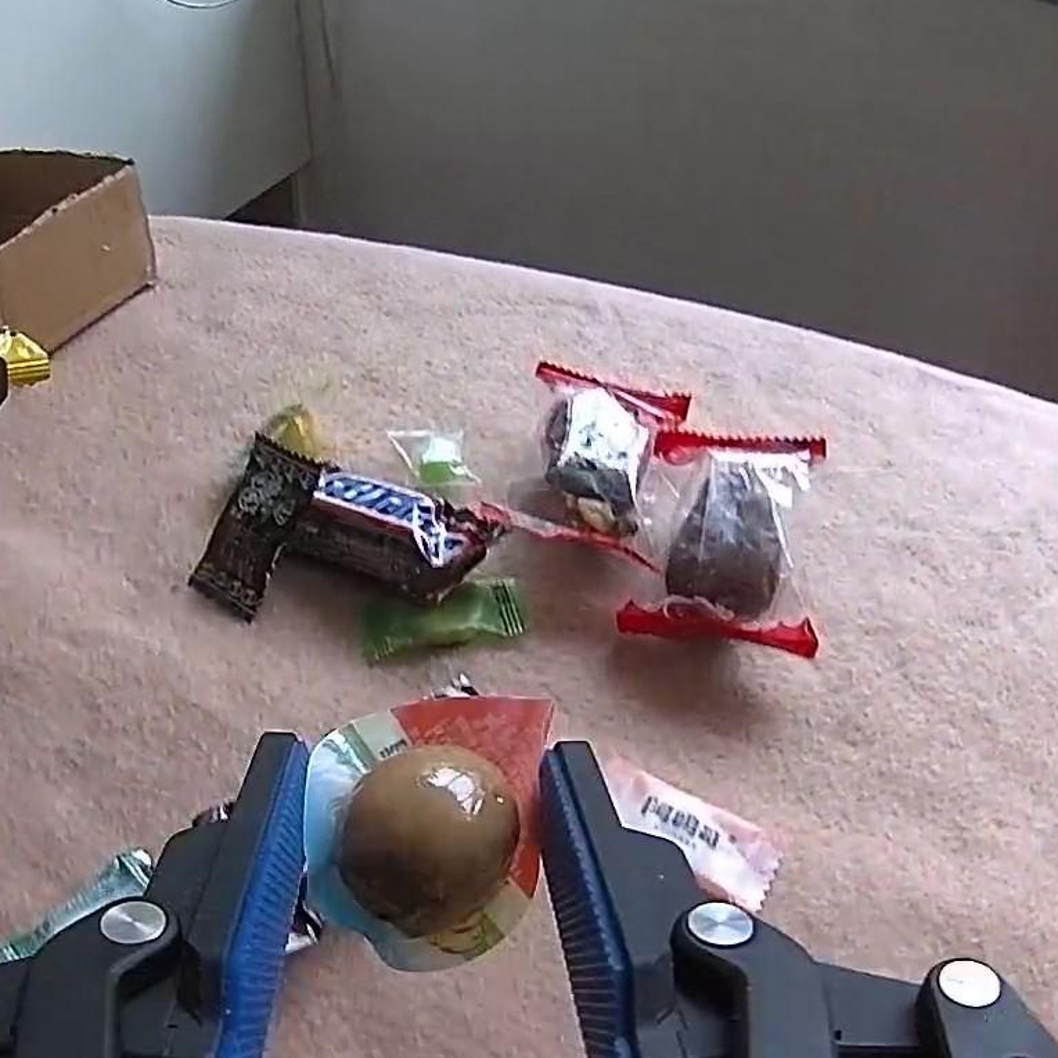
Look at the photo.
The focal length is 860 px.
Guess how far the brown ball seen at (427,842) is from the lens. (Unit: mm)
That's 108 millimetres.
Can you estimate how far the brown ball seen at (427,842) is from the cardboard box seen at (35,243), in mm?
Just about 318 millimetres.
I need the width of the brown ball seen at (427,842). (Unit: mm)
Around 24 millimetres across.
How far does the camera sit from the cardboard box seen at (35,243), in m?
Its depth is about 0.323 metres.
